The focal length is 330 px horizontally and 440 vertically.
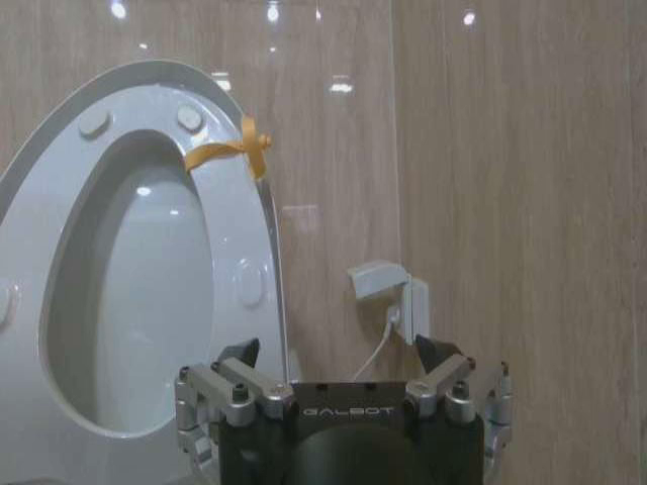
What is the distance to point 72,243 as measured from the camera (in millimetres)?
427

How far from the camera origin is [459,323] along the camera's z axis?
52.4cm

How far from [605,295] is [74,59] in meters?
0.961

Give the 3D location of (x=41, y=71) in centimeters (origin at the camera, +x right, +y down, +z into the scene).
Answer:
(-60.8, -28.2, 69.3)

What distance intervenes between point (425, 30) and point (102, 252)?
2.091 feet

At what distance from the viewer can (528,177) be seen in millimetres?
373

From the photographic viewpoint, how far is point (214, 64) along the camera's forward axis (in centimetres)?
74.3

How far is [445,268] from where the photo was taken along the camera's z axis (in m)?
0.572

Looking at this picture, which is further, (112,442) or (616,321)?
(112,442)

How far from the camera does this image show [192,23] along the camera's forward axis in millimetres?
743

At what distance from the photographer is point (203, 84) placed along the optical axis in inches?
20.08

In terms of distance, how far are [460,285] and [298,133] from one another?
0.434 metres

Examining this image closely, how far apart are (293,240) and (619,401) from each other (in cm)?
57.1

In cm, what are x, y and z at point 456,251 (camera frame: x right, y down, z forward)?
(21.4, 0.5, 53.4)

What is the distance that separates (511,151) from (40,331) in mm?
590

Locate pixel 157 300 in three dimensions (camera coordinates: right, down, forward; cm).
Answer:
(-24.1, 5.7, 46.3)

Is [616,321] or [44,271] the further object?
[44,271]

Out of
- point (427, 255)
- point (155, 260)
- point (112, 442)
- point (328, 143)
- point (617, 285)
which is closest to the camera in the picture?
point (617, 285)

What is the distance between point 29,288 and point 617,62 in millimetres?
630

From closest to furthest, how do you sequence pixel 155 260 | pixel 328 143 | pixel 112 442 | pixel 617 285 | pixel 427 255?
1. pixel 617 285
2. pixel 112 442
3. pixel 155 260
4. pixel 427 255
5. pixel 328 143

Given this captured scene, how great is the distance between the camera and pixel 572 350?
314 mm

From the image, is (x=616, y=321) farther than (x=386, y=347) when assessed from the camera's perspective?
No

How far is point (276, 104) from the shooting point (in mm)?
752
